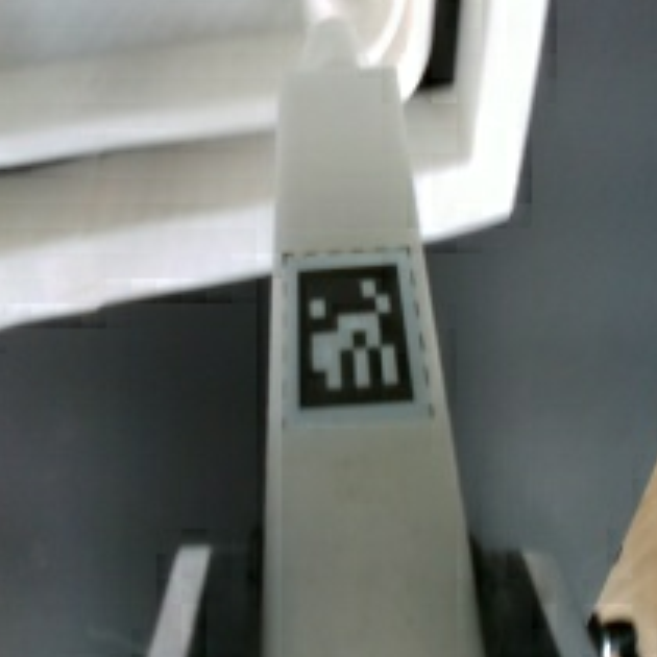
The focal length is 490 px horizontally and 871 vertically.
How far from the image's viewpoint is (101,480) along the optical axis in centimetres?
30.7

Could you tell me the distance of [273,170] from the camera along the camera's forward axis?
197 millimetres

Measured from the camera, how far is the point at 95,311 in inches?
9.84

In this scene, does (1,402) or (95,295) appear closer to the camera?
(95,295)

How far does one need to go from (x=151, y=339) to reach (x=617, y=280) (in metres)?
0.254

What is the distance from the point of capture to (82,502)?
0.315 m

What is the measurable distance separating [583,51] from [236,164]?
151 mm

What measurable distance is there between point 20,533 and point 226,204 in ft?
0.749

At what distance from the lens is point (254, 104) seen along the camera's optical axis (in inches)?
6.92

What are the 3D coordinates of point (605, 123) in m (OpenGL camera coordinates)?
(0.129, 0.054, -0.228)

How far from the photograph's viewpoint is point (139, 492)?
31.6cm

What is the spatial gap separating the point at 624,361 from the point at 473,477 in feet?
0.334

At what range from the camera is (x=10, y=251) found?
0.633 ft

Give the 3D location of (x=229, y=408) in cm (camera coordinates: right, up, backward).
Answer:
(-5.8, -2.6, -29.0)

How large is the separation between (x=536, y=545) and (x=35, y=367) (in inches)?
14.03

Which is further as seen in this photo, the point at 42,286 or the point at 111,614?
the point at 111,614

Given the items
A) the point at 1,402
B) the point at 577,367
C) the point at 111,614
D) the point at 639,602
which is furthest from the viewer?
the point at 639,602

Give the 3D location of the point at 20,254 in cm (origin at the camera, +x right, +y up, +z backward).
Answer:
(-11.9, 1.6, -19.3)

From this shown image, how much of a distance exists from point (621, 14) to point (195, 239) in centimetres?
18.4

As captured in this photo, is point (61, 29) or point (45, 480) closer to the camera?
point (61, 29)

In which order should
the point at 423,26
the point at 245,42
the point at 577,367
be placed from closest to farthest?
the point at 423,26 < the point at 245,42 < the point at 577,367

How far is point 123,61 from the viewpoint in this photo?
7.38 inches

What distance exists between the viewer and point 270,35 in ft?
0.628
